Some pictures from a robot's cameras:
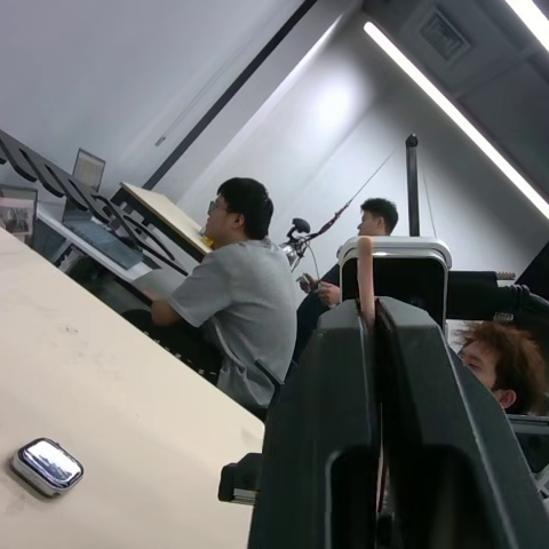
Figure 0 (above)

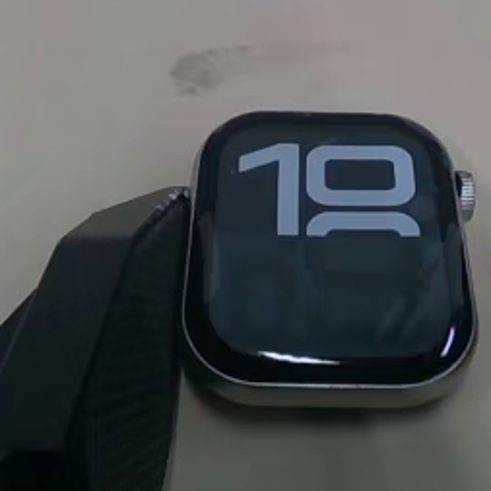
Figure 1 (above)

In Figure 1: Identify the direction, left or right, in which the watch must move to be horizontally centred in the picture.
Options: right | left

left

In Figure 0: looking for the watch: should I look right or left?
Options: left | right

left

